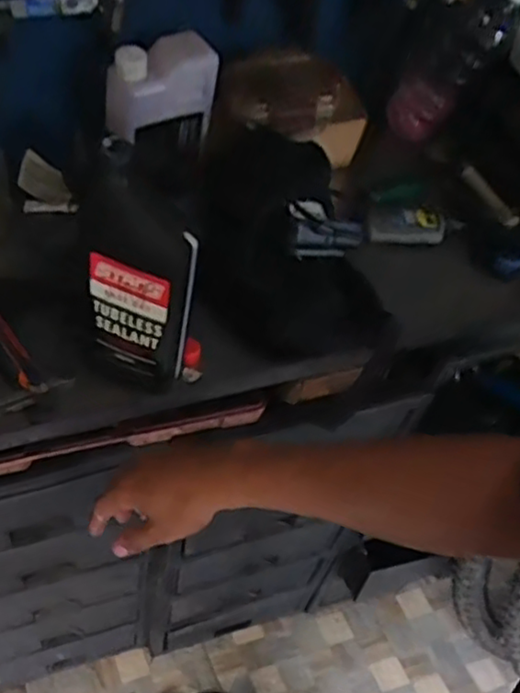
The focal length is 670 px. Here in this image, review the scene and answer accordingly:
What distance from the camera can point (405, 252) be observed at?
0.96 metres

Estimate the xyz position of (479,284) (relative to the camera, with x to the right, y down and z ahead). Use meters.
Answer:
(0.261, -0.062, 0.924)

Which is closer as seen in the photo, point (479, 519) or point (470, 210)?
point (479, 519)

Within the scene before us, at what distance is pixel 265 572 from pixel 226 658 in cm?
29.1

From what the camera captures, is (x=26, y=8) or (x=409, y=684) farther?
(x=409, y=684)

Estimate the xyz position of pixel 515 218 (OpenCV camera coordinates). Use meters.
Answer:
(0.322, -0.149, 1.007)

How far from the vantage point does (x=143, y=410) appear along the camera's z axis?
28.84 inches

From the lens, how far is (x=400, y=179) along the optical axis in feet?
3.44

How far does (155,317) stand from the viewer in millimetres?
668

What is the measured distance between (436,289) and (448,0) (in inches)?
16.70

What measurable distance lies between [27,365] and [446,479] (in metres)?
0.45

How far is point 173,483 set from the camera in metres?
0.55

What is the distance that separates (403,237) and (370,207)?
5.9 centimetres

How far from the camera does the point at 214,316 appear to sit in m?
0.79

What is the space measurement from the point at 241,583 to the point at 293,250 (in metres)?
0.67

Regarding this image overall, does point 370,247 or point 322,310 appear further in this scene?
point 370,247

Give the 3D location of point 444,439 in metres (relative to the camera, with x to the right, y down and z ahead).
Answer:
(0.122, 0.067, 0.476)

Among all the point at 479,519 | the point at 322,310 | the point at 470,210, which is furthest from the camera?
the point at 470,210

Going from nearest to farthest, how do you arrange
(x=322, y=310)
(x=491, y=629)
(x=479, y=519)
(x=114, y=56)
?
(x=479, y=519)
(x=322, y=310)
(x=114, y=56)
(x=491, y=629)

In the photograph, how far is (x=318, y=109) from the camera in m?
0.94

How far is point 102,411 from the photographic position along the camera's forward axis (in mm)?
704

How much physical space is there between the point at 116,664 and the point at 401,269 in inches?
38.62

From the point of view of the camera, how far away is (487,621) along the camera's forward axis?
1.31 m
